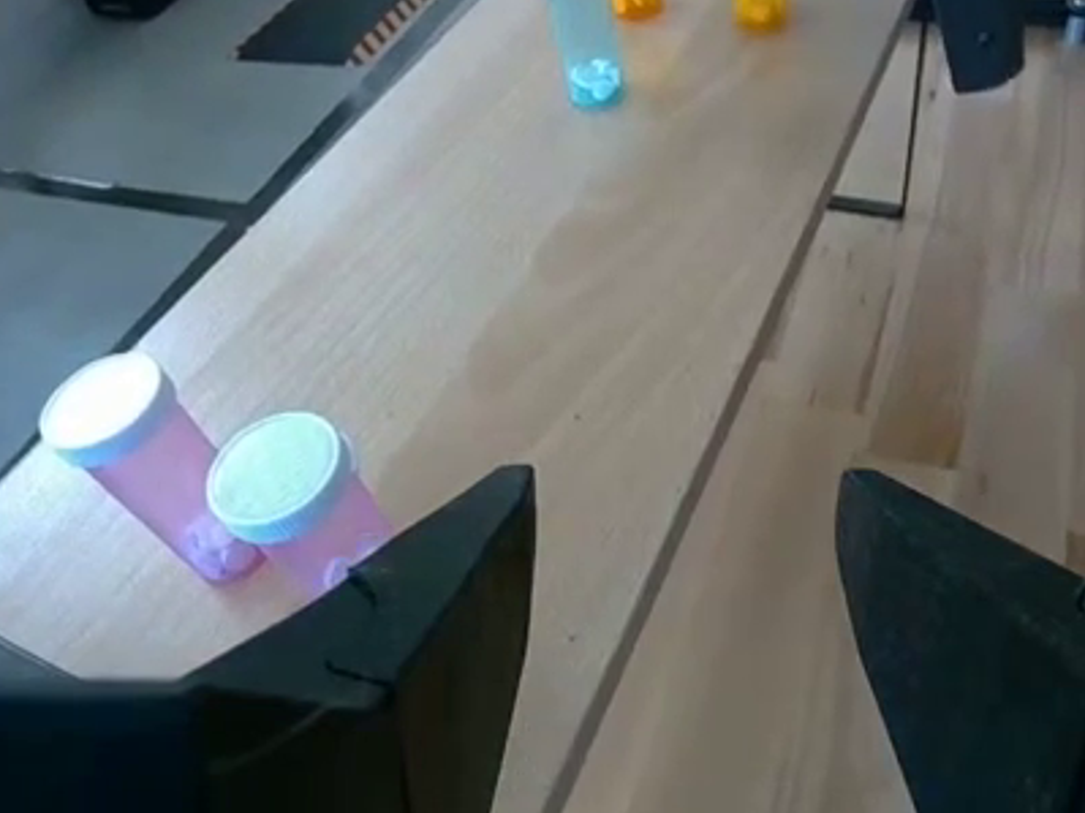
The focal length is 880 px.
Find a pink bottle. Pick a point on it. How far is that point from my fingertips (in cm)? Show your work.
Where the fingertips would meet: pixel (704, 511), depth ≈ 11.0 cm
Pink bottle: pixel (118, 428), depth ≈ 18.1 cm
Ahead = object depth - fingertip depth = 18.1 - 11.0 = 7.1 cm
Right of the fingertips ≈ -11.5 cm
Down from the fingertips ≈ -0.4 cm
Total distance = √(ahead² + right² + down²) = √(7.1² + (-11.5)² + (-0.4)²) = 13.5 cm
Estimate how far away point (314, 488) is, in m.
0.16
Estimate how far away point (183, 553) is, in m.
0.22
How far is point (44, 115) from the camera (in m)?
2.57
